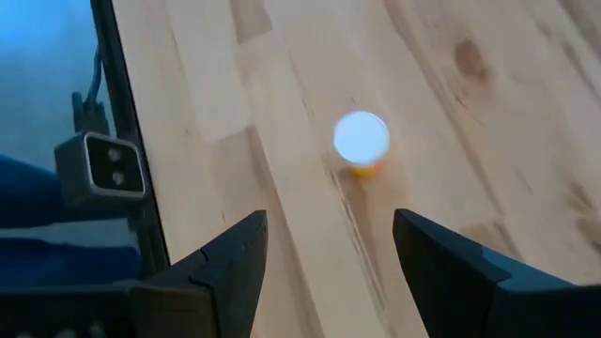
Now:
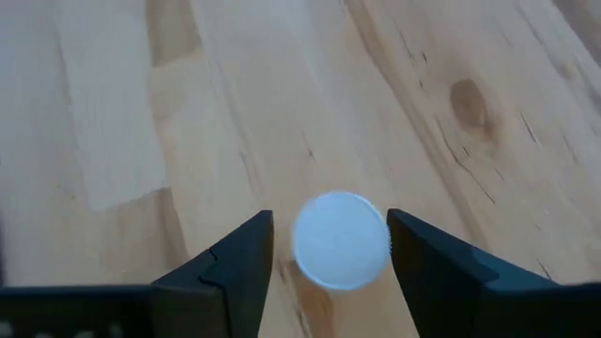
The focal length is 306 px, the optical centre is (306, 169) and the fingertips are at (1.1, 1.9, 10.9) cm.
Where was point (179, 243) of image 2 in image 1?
[264, 164]
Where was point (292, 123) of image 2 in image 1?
[338, 78]
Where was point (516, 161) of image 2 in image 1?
[503, 99]
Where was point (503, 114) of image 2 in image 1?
[495, 65]
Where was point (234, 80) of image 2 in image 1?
[295, 49]
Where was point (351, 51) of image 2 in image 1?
[380, 25]
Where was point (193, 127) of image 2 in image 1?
[268, 83]
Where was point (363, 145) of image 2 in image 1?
[389, 93]
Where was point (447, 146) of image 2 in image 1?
[450, 90]
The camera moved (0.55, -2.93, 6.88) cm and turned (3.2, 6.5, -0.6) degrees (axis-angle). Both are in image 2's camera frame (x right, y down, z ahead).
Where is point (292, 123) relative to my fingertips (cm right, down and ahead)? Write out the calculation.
In image 1: (338, 78)
Lens distortion: small
Without the rotation = (338, 78) rotated by (-3.2, -6.5, 0.6) degrees = (304, 97)
Disparity in y = 97 − 123 = -26 px
Pixels from centre = 97 − 169 = -72 px
Depth = (focal length × move down − pixels from centre × move ahead) ÷ disparity = (306 × (-2.93) − (-72) × 6.88) ÷ (-26) = (-896.58 − (-495.36)) ÷ (-26) = -401.22 ÷ (-26) = 15.4 cm
Right of the camera = (x − centre x) × depth ÷ focal length = (292 − 306) × 15.4 ÷ 306 = -0.7 cm
Down from the camera = (y − centre y) × depth ÷ focal length = (123 − 169) × 15.4 ÷ 306 = -2.3 cm
Offset = (right, down, depth) − fingertips = (-0.7, -2.3, 15.4) − (1.1, 1.9, 10.9) = (-1.8, -4.2, 4.5) cm
Between the fingers? no
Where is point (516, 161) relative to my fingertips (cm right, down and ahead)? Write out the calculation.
In image 1: (503, 99)
Lens distortion: small
Without the rotation = (503, 99) rotated by (-3.2, -6.5, 0.6) degrees = (456, 122)
Disparity in x = 456 − 516 = -60 px
Pixels from centre = 456 − 306 = 150 px
Depth = (focal length × move right − pixels from centre × move ahead) ÷ disparity = (306 × 0.55 − 150 × 6.88) ÷ (-60) = (168.3 − 1032) ÷ (-60) = -863.7 ÷ (-60) = 14.4 cm
Right of the camera = (x − centre x) × depth ÷ focal length = (516 − 306) × 14.4 ÷ 306 = 9.9 cm
Down from the camera = (y − centre y) × depth ÷ focal length = (161 − 169) × 14.4 ÷ 306 = -0.4 cm
Offset = (right, down, depth) − fingertips = (9.9, -0.4, 14.4) − (1.1, 1.9, 10.9) = (8.8, -2.3, 3.5) cm
Between the fingers? no
